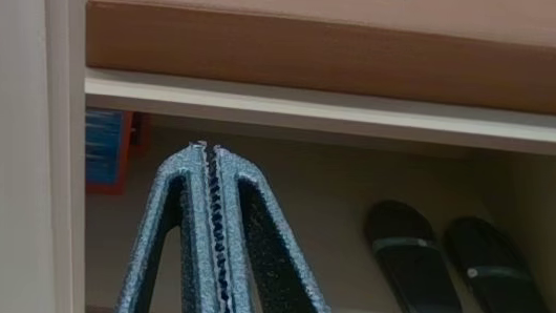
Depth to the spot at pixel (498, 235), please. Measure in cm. 117.7 cm.
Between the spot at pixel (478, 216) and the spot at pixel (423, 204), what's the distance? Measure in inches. 3.7 in.
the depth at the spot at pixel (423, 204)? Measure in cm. 125.6 cm.
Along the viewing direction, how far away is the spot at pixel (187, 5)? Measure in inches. 29.9 in.
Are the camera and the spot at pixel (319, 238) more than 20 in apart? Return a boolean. True
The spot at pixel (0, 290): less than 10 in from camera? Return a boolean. False
